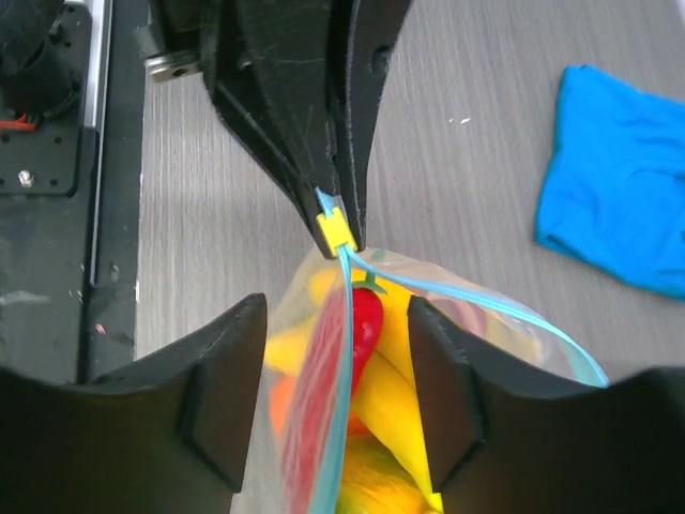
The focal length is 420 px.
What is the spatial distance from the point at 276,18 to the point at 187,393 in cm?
8.3

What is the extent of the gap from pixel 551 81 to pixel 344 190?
0.469 m

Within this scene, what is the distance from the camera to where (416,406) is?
0.673 feet

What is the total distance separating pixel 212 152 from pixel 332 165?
0.289m

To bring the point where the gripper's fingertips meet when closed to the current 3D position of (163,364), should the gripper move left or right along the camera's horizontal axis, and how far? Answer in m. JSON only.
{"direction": "left", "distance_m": 0.034}

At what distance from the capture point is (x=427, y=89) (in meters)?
0.463

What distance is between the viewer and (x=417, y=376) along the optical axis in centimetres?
13.2

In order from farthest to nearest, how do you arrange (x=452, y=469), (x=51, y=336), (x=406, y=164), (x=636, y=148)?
(x=636, y=148) > (x=406, y=164) > (x=51, y=336) > (x=452, y=469)

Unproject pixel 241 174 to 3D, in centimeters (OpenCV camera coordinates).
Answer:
(-9.7, -7.8, 39.6)

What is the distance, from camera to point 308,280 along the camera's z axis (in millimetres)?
380

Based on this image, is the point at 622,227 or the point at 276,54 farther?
the point at 622,227

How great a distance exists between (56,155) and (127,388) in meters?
0.381

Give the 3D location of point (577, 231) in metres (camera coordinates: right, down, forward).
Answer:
(0.240, -0.025, 0.429)

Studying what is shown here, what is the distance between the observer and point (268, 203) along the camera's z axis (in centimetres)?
39.3

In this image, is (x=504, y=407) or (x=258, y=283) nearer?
(x=504, y=407)

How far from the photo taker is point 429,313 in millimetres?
125

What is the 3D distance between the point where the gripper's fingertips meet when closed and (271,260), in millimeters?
239

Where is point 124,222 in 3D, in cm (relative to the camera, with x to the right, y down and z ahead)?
(-19.7, -3.1, 37.3)

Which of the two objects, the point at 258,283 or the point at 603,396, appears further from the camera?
the point at 258,283

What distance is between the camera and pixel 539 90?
494 mm

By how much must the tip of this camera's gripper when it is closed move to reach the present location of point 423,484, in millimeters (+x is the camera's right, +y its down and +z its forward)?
(41, 92, 52)

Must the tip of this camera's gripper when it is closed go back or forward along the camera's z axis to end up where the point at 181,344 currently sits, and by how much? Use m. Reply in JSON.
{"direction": "back", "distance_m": 0.051}

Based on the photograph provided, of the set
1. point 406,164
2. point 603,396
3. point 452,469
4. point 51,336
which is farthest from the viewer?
point 406,164

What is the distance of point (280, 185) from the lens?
171 mm

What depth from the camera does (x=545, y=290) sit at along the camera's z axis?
16.72 inches

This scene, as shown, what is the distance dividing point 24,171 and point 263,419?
29.0 cm

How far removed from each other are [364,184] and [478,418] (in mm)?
99
